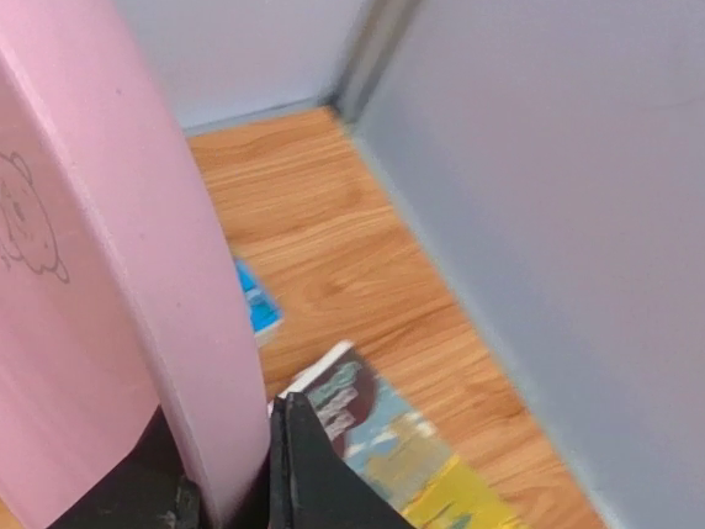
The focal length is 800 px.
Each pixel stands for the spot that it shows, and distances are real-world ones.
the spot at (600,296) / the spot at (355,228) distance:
175 mm.
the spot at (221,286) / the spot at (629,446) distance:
527 mm.
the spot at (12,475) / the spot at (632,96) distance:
420 mm.
